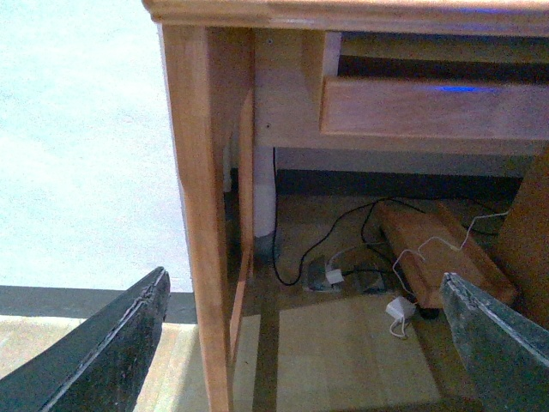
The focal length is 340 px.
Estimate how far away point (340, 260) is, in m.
1.188
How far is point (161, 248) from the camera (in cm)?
75.3
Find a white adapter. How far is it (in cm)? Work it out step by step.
Pixel: (401, 309)
Edge pixels: (393, 318), (407, 300)
Size in the image = √((407 − 393)² + (318 − 300)²) = 23 px
Actual size ≈ 6.7 cm
Distance from the camera = focal length × actual size ÷ size in the image = 340 × 6.7 ÷ 23 = 99.0 cm
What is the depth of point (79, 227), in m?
0.722
